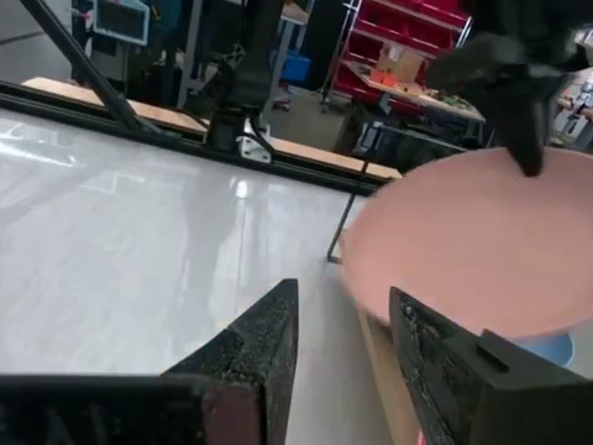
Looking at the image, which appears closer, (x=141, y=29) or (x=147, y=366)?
(x=147, y=366)

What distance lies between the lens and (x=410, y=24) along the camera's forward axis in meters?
3.239

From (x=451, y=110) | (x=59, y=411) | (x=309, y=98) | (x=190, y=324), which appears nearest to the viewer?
(x=59, y=411)

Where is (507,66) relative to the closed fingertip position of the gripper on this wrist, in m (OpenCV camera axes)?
(0.132, -0.125, 0.160)

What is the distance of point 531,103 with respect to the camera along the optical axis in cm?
29.2

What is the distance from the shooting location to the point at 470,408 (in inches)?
2.46

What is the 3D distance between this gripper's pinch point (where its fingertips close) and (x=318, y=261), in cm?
37.7

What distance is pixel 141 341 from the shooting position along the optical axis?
0.318m

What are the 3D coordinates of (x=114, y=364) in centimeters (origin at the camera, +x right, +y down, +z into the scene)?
(-13.5, 10.5, 29.4)

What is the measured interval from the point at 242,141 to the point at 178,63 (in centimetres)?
238.8

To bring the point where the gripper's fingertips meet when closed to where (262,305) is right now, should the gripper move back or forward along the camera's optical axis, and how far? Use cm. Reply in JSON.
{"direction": "back", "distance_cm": 2.1}

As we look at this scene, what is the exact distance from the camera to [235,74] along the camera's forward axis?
1.886ft

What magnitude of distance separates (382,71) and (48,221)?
2953mm

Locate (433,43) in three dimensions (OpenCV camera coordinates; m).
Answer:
(1.126, -1.472, 3.278)

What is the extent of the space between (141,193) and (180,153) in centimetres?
14.4

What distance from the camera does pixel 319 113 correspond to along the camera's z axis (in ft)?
12.043

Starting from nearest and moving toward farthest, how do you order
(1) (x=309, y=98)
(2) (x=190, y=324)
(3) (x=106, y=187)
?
1. (2) (x=190, y=324)
2. (3) (x=106, y=187)
3. (1) (x=309, y=98)

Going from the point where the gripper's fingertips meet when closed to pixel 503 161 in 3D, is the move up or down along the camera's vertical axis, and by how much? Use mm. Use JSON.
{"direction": "up", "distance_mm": 68}

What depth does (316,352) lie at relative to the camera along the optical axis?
36.4cm

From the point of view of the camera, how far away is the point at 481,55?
249mm

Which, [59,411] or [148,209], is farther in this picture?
[148,209]

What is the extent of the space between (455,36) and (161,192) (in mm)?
3423

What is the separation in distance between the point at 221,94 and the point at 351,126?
8.050 feet

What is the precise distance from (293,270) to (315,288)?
0.035m

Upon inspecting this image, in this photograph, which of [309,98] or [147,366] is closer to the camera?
[147,366]

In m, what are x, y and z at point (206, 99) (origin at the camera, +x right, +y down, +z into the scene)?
(-0.140, -0.192, 0.627)

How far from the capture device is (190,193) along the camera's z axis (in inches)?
20.83
